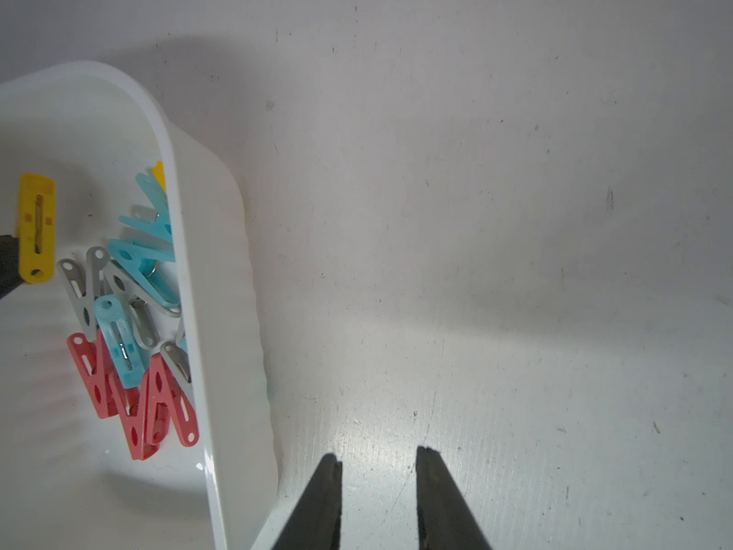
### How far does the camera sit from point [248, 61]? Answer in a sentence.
Point [248, 61] sits 0.171 metres from the camera.

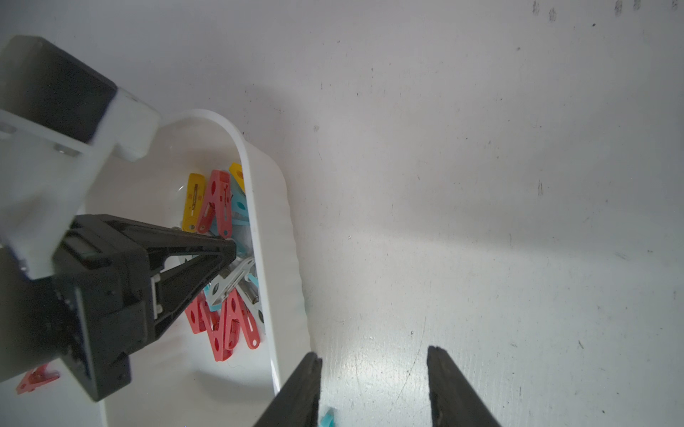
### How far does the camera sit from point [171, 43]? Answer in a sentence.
Point [171, 43] sits 0.248 metres from the camera.

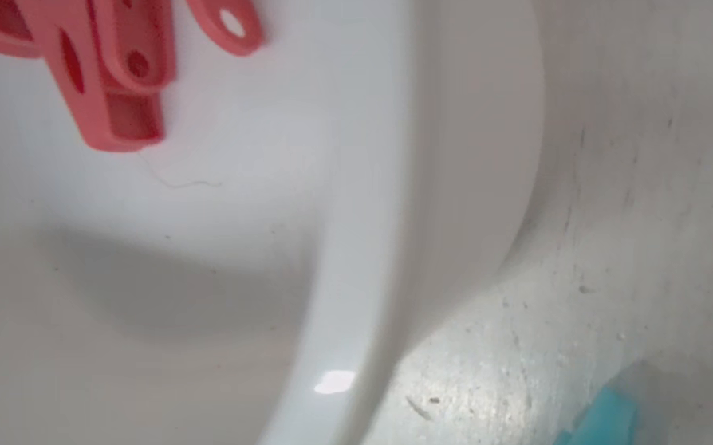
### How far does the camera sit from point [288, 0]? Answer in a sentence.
Point [288, 0] sits 0.105 metres from the camera.

